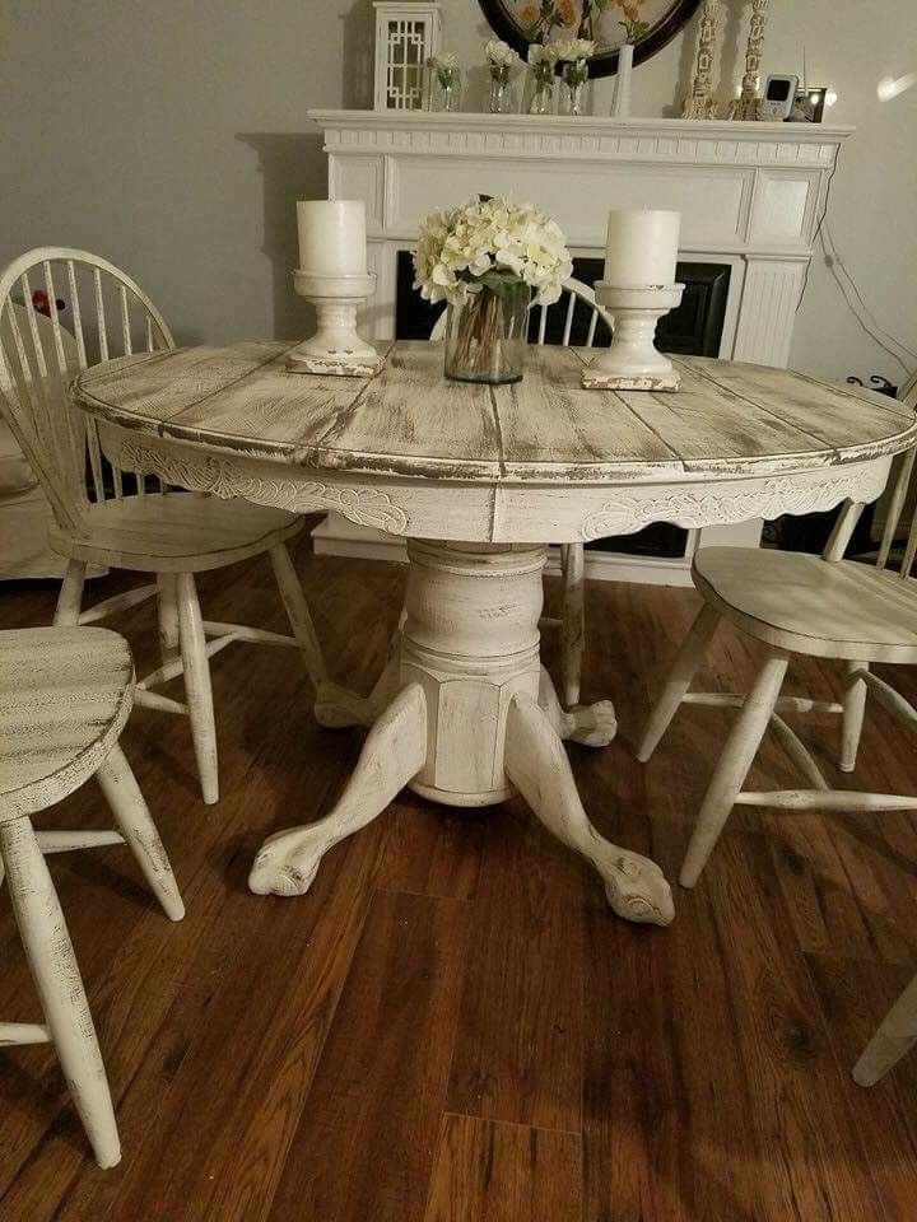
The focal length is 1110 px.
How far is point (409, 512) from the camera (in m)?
1.385
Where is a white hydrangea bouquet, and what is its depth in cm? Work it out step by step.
Pixel: (489, 280)
Edge pixels: (479, 381), (498, 199)
Apparent size = sqrt((498 - 479)**2 + (381 - 199)**2) = 183 px
Real size ~ 27.0 cm
Depth = focal length * real size / apparent size = 1110 * 27.0 / 183 = 163.8 cm
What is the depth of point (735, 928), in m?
1.802
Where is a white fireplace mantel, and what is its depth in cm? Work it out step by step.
Pixel: (589, 180)
Edge pixels: (329, 164), (814, 233)
Apparent size = sqrt((814 - 329)**2 + (233 - 164)**2) = 490 px
Real size ~ 129.7 cm
Depth = focal length * real size / apparent size = 1110 * 129.7 / 490 = 293.8 cm
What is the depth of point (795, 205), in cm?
289.9
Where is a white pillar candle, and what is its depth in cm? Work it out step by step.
Pixel: (641, 247)
Edge pixels: (622, 288), (659, 211)
Apparent size = sqrt((659 - 622)**2 + (288 - 211)**2) = 85 px
Real size ~ 12.6 cm
Depth = focal length * real size / apparent size = 1110 * 12.6 / 85 = 164.5 cm
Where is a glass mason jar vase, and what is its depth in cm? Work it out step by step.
Pixel: (488, 335)
Edge pixels: (465, 381), (516, 280)
Apparent size = sqrt((516 - 465)**2 + (381 - 280)**2) = 113 px
Real size ~ 17.7 cm
Depth = focal length * real size / apparent size = 1110 * 17.7 / 113 = 173.9 cm
